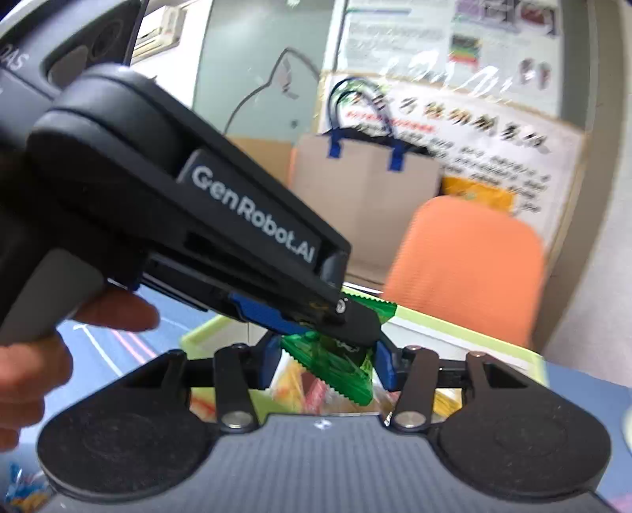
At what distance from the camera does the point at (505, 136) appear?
73.2 cm
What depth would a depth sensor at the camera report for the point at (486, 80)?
69.2 cm
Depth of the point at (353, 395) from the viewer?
11.9 cm
